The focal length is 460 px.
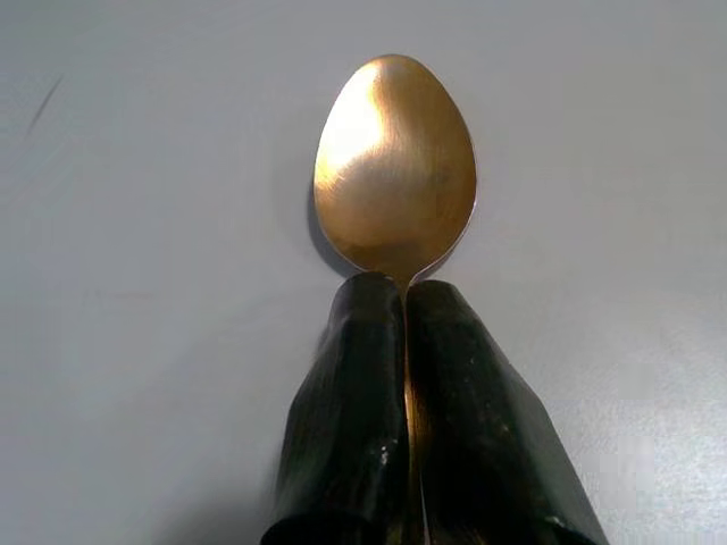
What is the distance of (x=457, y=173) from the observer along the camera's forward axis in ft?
0.37

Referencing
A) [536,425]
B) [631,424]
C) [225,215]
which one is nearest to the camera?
[536,425]

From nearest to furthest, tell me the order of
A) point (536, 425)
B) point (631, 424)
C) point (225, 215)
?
1. point (536, 425)
2. point (631, 424)
3. point (225, 215)

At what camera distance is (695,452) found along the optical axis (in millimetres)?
91

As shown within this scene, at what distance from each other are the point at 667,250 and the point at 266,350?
0.324 feet

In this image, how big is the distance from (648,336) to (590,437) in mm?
27

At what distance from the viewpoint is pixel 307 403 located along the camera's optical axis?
0.213 ft

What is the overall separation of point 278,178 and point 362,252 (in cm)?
4.1

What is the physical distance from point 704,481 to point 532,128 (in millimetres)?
89

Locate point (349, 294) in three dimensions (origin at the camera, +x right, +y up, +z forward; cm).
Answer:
(-0.3, -0.5, 9.2)

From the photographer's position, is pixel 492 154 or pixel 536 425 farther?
pixel 492 154

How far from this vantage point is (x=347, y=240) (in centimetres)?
11.2

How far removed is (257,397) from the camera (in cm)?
10.5

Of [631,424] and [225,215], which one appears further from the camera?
[225,215]

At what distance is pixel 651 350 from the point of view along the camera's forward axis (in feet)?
0.33

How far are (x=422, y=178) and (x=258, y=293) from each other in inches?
1.99

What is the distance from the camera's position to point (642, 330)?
103mm

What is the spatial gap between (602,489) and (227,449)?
0.256ft

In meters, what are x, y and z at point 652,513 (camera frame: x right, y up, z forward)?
(0.055, -0.047, 0.088)

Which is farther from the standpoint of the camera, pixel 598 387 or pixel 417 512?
pixel 598 387

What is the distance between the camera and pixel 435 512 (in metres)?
0.07

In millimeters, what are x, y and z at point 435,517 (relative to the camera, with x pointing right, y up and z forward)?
(10, -35, 65)

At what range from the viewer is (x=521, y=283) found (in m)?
0.11
